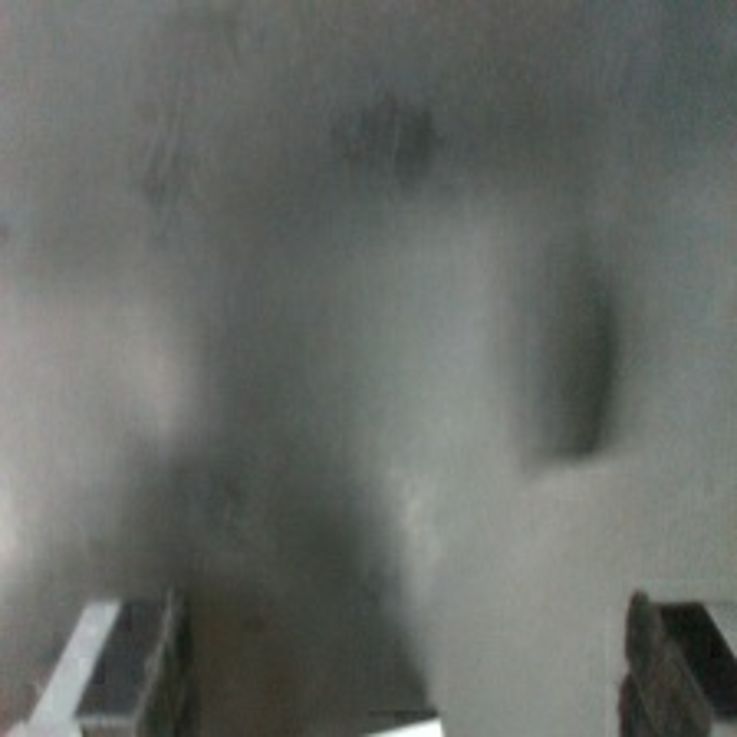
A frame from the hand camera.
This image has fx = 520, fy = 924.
What is the direct line distance between the point at [501, 666] and the point at [590, 452]? I need it in cm. A rough figure will do. Just the number.
3
What's the depth to the point at [590, 452]? I need it in cm. A rough figure will do. Just the number.
9
Range to the point at [626, 468]? I need it in cm. A rough figure will do. Just the number.
10
For this image, determine the depth of the point at [485, 653]. I need it in cm. A rough figure will do. Just the number.
11
I need the actual distance from the point at [485, 653] to the point at [626, 468], not the on-screen one. I need it in cm. A rough figure will do. Just the number.
3
